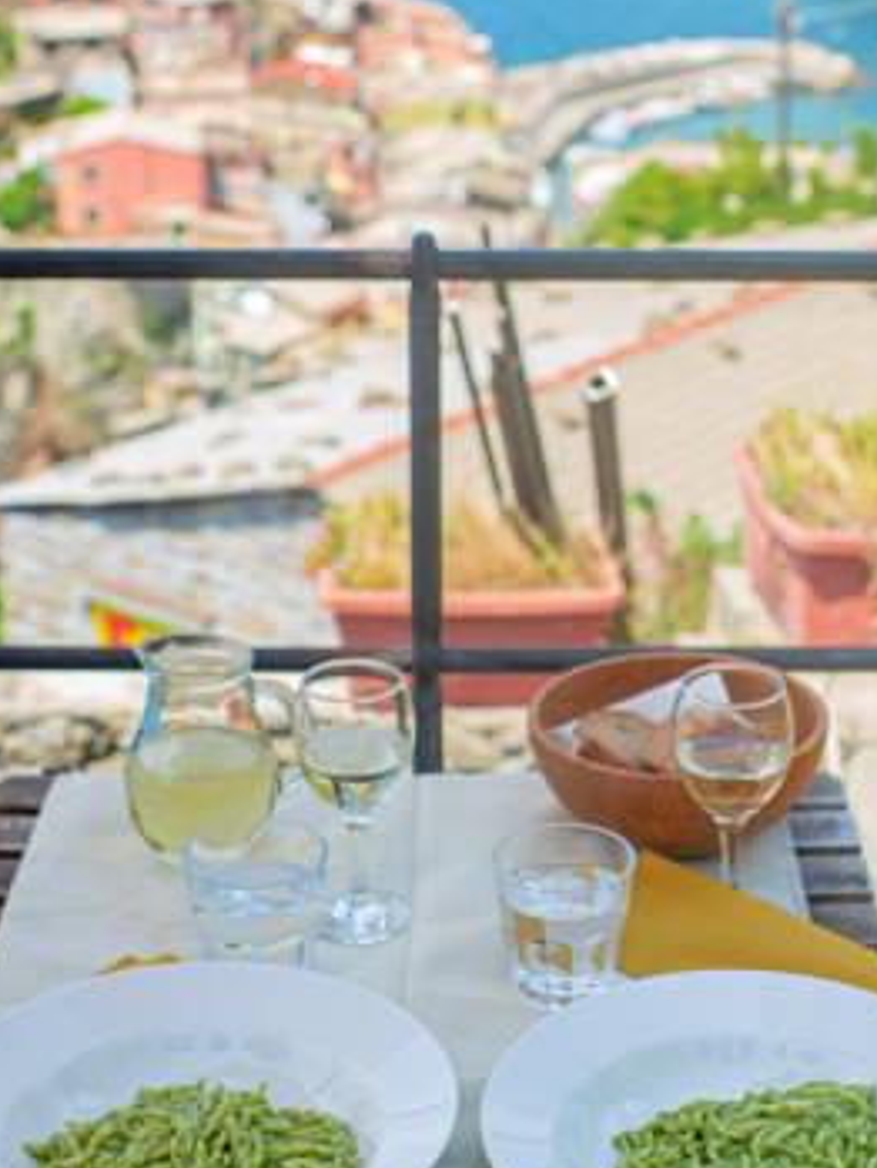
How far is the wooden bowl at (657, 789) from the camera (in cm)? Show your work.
Endpoints: (528, 740), (826, 740)
Actual size ≈ 16.4 cm
Size in pixels = 826 − 528 = 298 px
Focal length ≈ 2320 px
Distance = focal length × actual size ÷ size in pixels = 2320 × 16.4 ÷ 298 = 127.7 cm
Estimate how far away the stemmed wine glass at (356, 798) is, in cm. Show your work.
Endpoints: (349, 659), (365, 948)
Actual size ≈ 15.6 cm
Size in pixels = √((365 − 349)² + (948 − 659)²) = 289 px
Distance = focal length × actual size ÷ size in pixels = 2320 × 15.6 ÷ 289 = 125.2 cm
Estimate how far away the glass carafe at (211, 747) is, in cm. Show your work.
Endpoints: (192, 635), (192, 856)
Actual size ≈ 12.0 cm
Size in pixels = 856 − 635 = 221 px
Distance = focal length × actual size ÷ size in pixels = 2320 × 12.0 ÷ 221 = 126.0 cm
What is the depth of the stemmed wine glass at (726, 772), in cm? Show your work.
Endpoints: (733, 662), (733, 882)
Actual size ≈ 11.6 cm
Size in pixels = 882 − 662 = 220 px
Distance = focal length × actual size ÷ size in pixels = 2320 × 11.6 ÷ 220 = 122.3 cm
